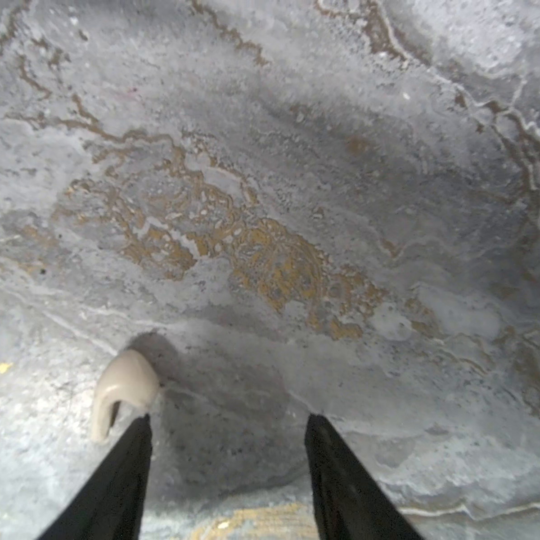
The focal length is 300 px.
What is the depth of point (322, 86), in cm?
11.3
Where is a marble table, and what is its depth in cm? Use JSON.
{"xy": [281, 187], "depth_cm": 11.2}
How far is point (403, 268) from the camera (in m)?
0.12
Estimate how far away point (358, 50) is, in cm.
11.5
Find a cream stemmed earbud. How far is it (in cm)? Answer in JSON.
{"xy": [124, 384], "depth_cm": 9.6}
